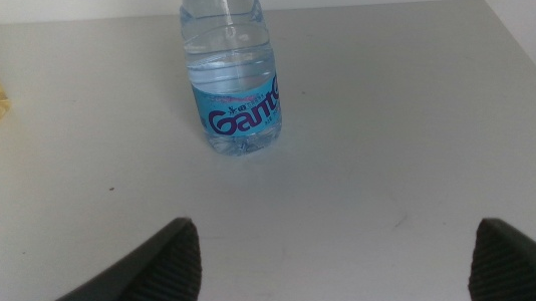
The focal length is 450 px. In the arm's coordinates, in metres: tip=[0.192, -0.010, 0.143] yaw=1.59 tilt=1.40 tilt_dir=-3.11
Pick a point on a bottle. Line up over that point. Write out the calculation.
Bottle: pixel (225, 32)
Spot straight below the gripper: below the picture
Error right in the picture ≈ -0.068 m
Error up in the picture ≈ 0.217 m
Picture right, in the arm's axes = (cos(yaw), sin(yaw)) = (cos(1.59), sin(1.59)) = (-0.019, 1.000)
Picture up, in the arm's axes = (-sin(yaw), cos(yaw)) = (-1.000, -0.019)
Move = error right * picture right + error up * picture up = -0.068 * (-0.019, 1.000) + 0.217 * (-1.000, -0.019) = (-0.216, -0.072) m
Goal = tip + move = (0.192, -0.010) + (-0.216, -0.072) = (-0.024, -0.082) m
Length of the move = sqrt((-0.216)^2 + (-0.072)^2) = 0.228 m
Already lined up (within 0.02 m)? 0.228 >= 0.02, so no
